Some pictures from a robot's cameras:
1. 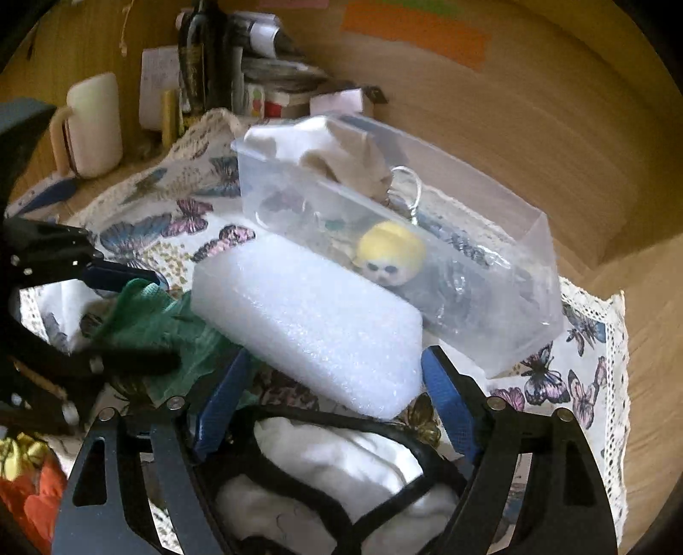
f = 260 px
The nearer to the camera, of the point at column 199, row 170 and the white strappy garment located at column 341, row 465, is the white strappy garment located at column 341, row 465.
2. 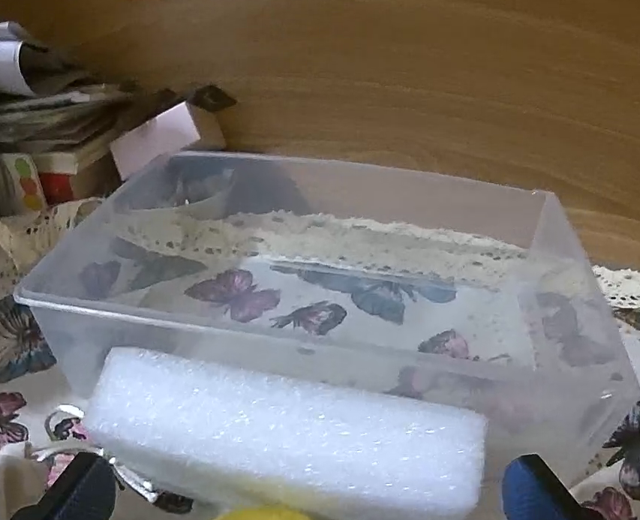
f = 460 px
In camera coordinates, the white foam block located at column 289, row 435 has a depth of 4 inches.
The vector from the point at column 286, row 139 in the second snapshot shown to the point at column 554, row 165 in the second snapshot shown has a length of 9 inches.
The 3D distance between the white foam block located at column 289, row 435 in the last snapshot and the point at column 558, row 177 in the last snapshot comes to 14 inches.
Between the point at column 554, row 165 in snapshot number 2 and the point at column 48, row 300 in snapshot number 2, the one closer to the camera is the point at column 48, row 300 in snapshot number 2.
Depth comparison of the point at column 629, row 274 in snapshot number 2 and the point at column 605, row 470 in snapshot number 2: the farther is the point at column 629, row 274 in snapshot number 2.
